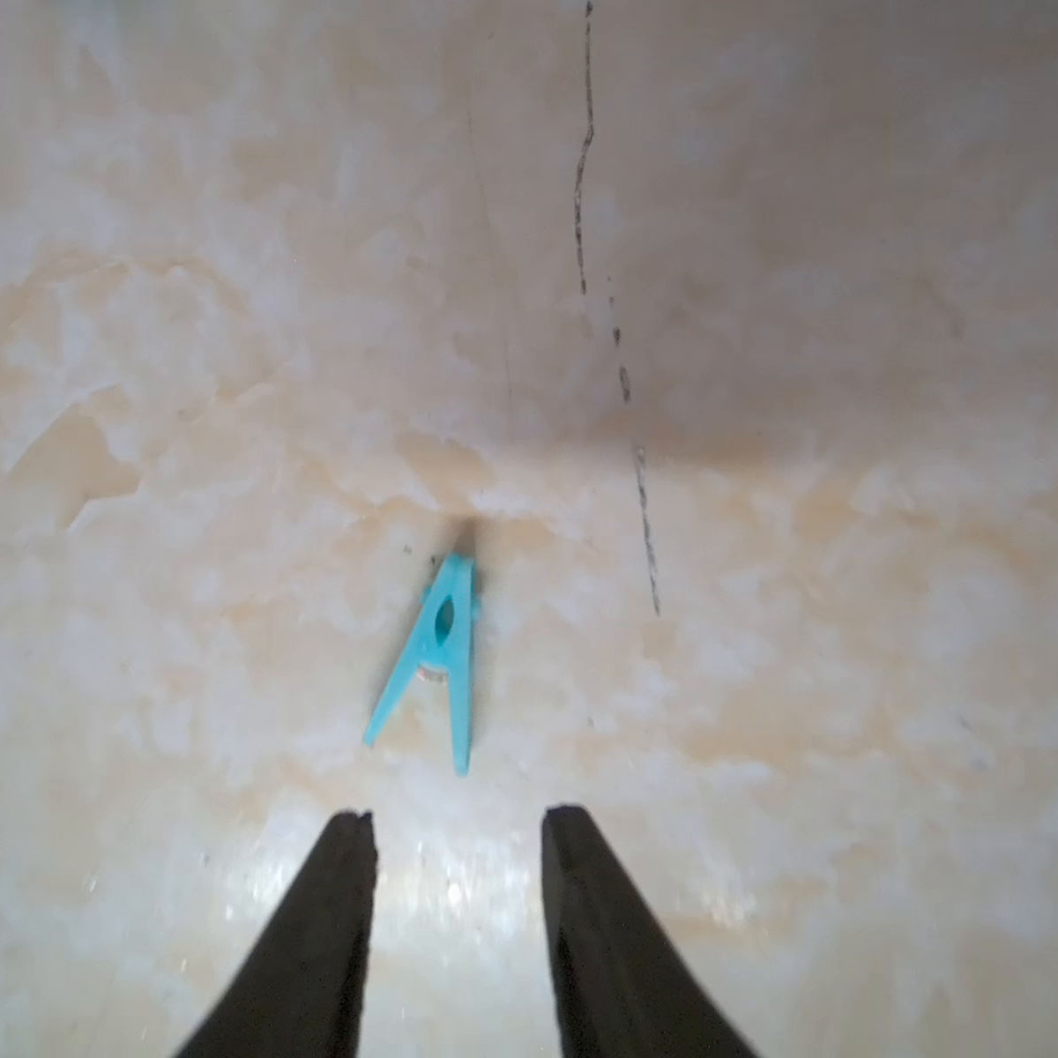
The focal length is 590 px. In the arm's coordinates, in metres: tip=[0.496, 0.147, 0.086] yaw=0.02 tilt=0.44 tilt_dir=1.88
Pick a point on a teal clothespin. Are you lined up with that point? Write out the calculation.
Teal clothespin: pixel (442, 637)
Where the gripper would land: (486, 698)
Gap right in the picture ≈ -0.012 m
Gap up in the picture ≈ 0.018 m
Picture right, in the arm's axes = (cos(yaw), sin(yaw)) = (cos(0.02), sin(0.02)) = (1.000, 0.020)
Picture up, in the arm's axes = (-sin(yaw), cos(yaw)) = (-0.020, 1.000)
Move = gap right * picture right + gap up * picture up = -0.012 * (1.000, 0.020) + 0.018 * (-0.020, 1.000) = (-0.012, 0.018) m
New position = tip + move = (0.496, 0.147) + (-0.012, 0.018) = (0.484, 0.165) m
Length of the move = sqrt((-0.012)^2 + 0.018^2) = 0.022 m
Lined up (within 0.02 m)? 0.022 >= 0.02, so no
